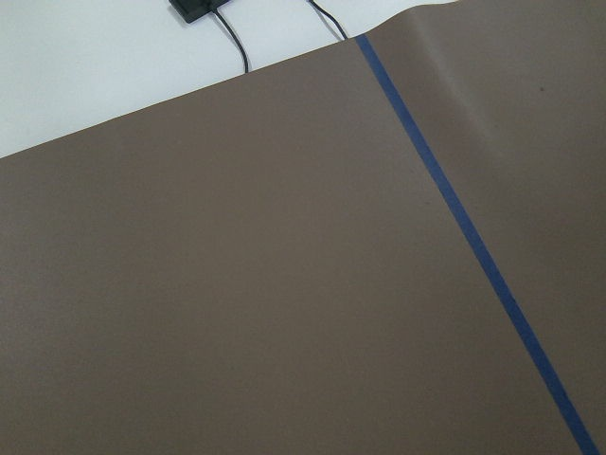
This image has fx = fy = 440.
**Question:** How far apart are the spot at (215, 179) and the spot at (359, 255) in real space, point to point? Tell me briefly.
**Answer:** Straight line: 132 mm.

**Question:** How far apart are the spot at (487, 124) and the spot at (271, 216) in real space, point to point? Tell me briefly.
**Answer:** Straight line: 194 mm.

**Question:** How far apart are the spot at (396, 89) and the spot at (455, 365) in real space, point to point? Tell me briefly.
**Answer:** Straight line: 228 mm.

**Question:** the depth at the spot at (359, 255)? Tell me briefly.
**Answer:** It's about 332 mm away.

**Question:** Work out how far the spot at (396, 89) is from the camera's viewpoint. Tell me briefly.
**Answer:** 378 mm, roughly.

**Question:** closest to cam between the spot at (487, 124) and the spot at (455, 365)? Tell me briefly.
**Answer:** Should be the spot at (455, 365).

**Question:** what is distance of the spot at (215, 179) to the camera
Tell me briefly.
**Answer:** Its depth is about 359 mm.

